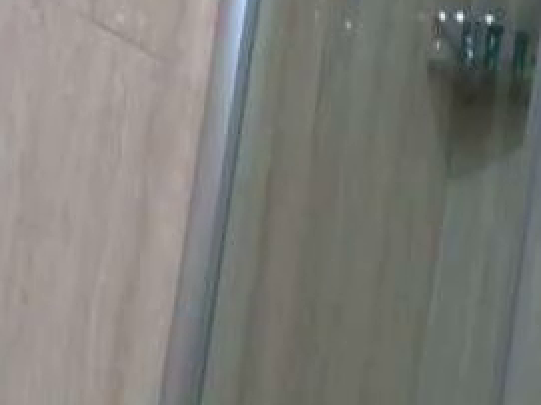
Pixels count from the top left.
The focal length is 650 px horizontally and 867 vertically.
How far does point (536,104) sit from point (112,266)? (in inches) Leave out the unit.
18.0

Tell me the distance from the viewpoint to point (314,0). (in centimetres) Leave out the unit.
82.6

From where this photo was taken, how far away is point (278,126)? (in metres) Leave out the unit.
0.825

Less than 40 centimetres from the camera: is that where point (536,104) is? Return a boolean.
false

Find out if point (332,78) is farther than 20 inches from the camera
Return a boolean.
true

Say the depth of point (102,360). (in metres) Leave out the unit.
0.743

